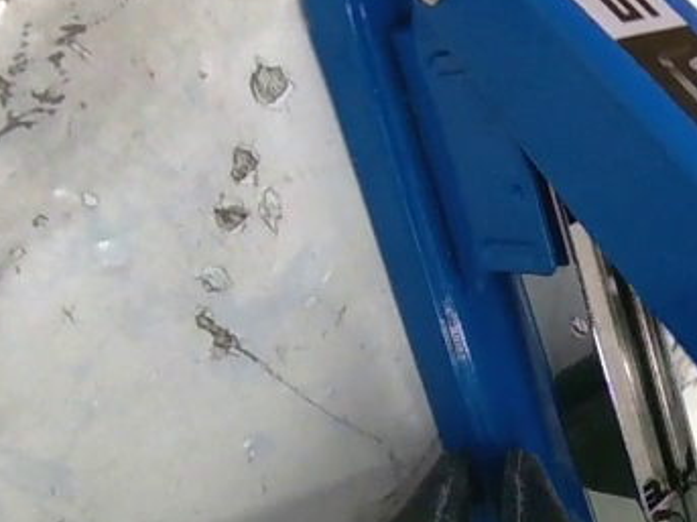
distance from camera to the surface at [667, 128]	9.5 cm.
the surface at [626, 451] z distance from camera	13.0 cm.
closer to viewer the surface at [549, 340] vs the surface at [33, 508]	The surface at [33, 508].
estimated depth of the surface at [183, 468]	12.5 cm.
